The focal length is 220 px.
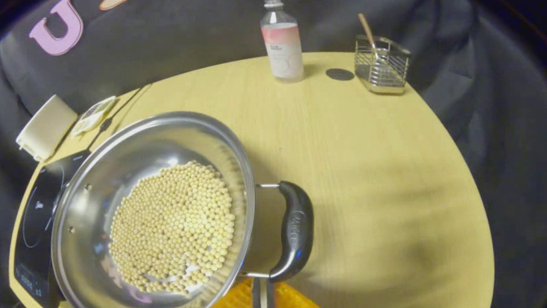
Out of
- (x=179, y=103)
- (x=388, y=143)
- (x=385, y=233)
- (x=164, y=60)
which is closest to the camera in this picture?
(x=385, y=233)

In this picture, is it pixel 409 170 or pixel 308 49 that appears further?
pixel 308 49

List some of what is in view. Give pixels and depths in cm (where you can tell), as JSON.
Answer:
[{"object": "bottle", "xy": [283, 42], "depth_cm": 32.2}, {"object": "steel pot", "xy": [96, 195], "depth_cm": 22.4}, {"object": "wooden table", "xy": [385, 181], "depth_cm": 22.9}, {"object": "black induction cooktop", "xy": [33, 215]}, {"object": "wire holder", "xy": [381, 65]}]

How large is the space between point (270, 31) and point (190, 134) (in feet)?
0.794

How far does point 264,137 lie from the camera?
0.998ft

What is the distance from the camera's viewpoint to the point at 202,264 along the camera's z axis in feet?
0.580

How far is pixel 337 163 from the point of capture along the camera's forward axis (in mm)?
256

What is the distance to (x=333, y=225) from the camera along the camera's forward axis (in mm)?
203

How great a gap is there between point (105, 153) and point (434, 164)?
0.454 metres

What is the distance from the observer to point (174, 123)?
0.232 meters

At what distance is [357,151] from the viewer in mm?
265

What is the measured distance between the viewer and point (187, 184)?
242 millimetres

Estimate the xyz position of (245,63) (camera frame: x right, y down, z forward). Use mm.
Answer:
(-64, -263, 498)

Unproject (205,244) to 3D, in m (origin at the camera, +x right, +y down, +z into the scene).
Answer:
(-0.069, 0.102, 0.192)

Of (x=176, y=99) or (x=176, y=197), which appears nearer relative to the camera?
(x=176, y=197)

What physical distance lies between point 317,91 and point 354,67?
160mm

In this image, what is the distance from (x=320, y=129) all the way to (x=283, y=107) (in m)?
0.083

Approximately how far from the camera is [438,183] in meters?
0.216
